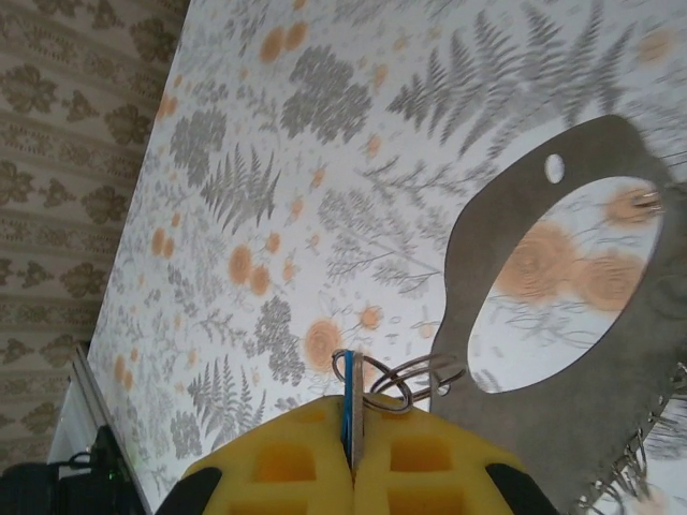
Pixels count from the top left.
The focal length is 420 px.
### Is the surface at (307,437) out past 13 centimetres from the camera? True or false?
False

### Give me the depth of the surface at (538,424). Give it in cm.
Approximately 21.3 centimetres

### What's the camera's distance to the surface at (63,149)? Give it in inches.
Approximately 25.5 inches

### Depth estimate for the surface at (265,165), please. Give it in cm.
Approximately 42.7 centimetres

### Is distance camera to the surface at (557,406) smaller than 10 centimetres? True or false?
False

